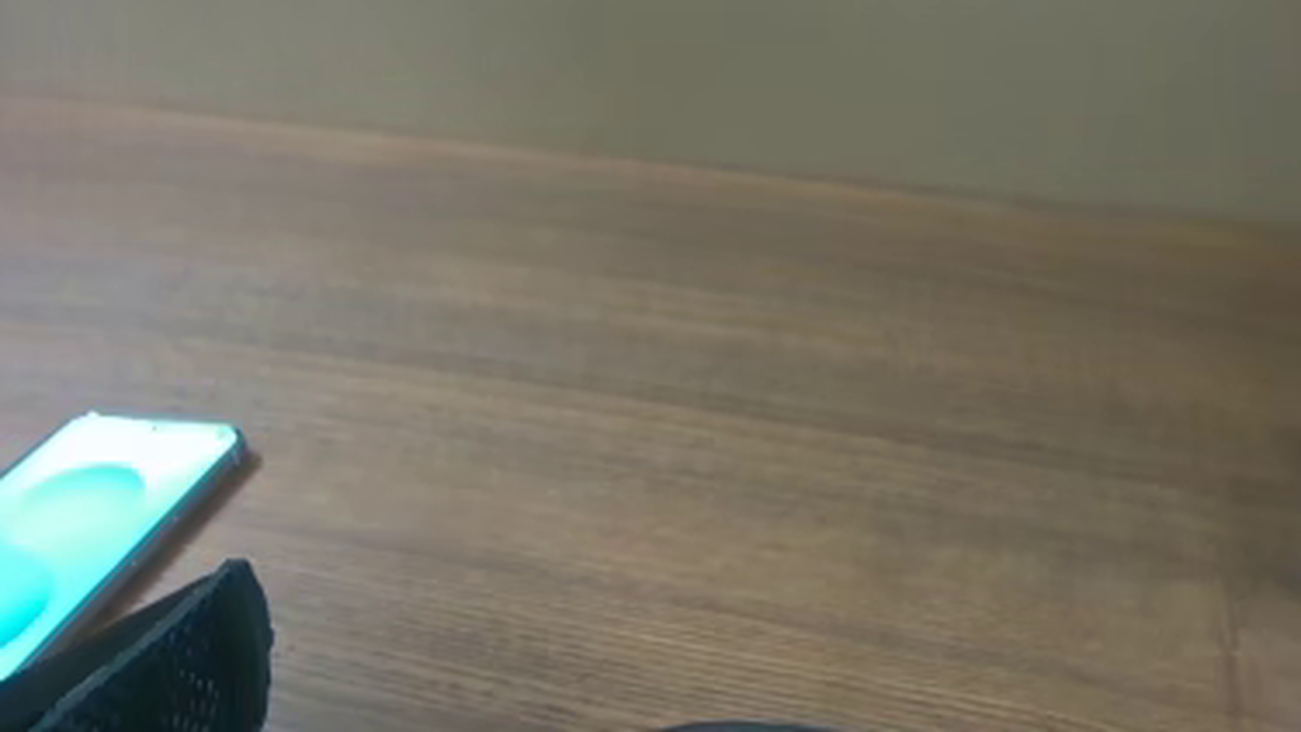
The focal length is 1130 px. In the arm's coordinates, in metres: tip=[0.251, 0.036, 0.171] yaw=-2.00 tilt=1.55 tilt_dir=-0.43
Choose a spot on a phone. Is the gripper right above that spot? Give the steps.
Phone: at (12, 574)
Spot straight below the gripper: below the picture
Error right in the picture ≈ -0.236 m
Error up in the picture ≈ 0.184 m
Picture right, in the arm's axes = (cos(yaw), sin(yaw)) = (cos(-2.00), sin(-2.00)) = (-0.416, -0.909)
Picture up, in the arm's axes = (-sin(yaw), cos(yaw)) = (0.909, -0.416)
Move = error right × picture right + error up × picture up = -0.236 × (-0.416, -0.909) + 0.184 × (0.909, -0.416) = (0.265, 0.138) m
Goal = tip + move = (0.251, 0.036) + (0.265, 0.138) = (0.516, 0.174) m
Length of the move = √(0.265² + 0.138²) = 0.299 m
Lined up (within 0.02 m)? 0.299 ≥ 0.02, so no
